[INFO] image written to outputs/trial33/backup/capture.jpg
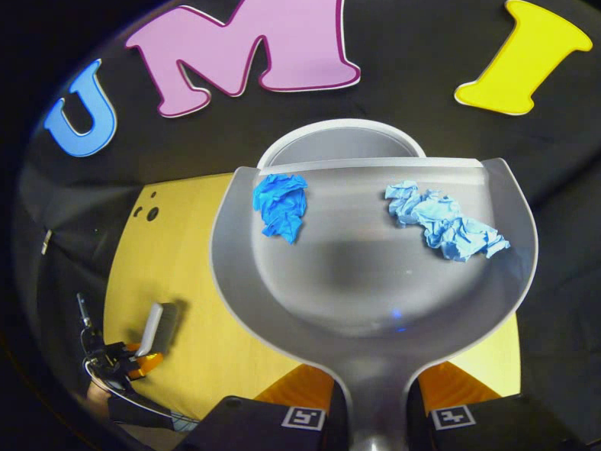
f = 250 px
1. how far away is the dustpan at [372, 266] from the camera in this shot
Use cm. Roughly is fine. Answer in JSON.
{"value_cm": 16}
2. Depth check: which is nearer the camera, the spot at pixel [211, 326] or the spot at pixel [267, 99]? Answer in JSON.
{"value": "spot at pixel [267, 99]"}
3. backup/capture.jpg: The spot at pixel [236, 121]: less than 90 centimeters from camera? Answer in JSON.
{"value": true}
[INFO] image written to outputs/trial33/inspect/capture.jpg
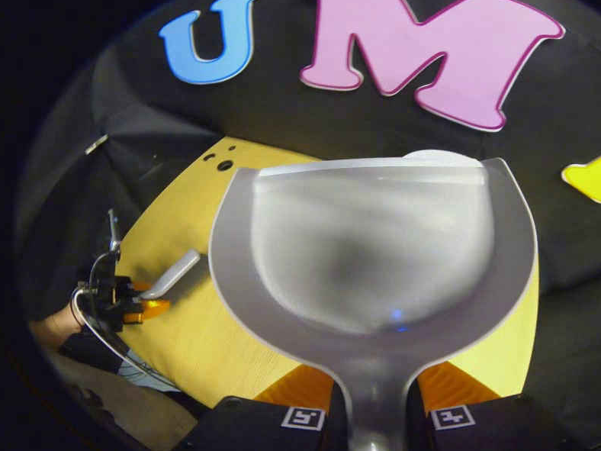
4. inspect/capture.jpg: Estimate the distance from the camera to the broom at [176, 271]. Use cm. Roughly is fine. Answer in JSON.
{"value_cm": 39}
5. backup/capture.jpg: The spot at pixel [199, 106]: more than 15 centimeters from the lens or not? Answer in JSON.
{"value": true}
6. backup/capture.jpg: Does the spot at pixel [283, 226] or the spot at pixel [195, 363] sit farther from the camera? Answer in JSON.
{"value": "spot at pixel [195, 363]"}
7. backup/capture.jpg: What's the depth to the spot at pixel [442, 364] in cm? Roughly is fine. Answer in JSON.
{"value_cm": 9}
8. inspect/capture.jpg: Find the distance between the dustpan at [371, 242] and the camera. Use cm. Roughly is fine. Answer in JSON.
{"value_cm": 16}
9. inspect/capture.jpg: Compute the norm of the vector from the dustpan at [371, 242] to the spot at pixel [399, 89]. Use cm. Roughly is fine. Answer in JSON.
{"value_cm": 28}
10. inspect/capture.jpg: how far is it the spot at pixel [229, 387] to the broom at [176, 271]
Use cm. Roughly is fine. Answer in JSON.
{"value_cm": 25}
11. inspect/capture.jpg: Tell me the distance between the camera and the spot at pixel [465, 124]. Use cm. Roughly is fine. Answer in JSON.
{"value_cm": 27}
